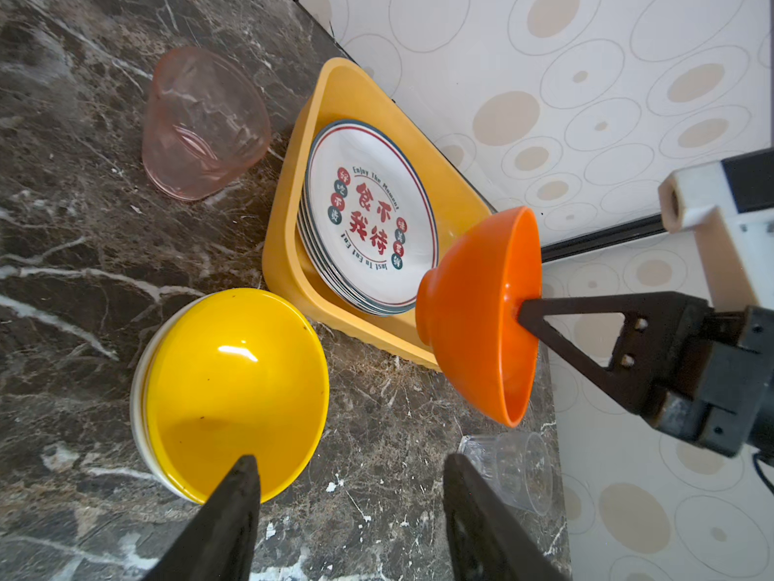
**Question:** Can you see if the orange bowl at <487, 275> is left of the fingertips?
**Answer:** no

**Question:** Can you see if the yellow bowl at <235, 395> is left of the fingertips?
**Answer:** yes

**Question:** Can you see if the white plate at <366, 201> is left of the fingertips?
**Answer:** no

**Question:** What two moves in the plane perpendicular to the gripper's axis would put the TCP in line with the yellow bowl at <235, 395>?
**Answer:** left: 0.074 meters, down: 0.070 meters

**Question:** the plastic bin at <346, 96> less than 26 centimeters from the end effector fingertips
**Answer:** no

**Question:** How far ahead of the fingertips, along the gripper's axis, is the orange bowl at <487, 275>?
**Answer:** approximately 0.083 meters

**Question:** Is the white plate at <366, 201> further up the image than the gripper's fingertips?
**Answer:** yes

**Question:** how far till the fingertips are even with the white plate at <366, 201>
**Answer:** approximately 0.308 meters

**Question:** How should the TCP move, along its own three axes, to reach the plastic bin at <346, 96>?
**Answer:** right: 0.001 meters, up: 0.099 meters, forward: 0.336 meters

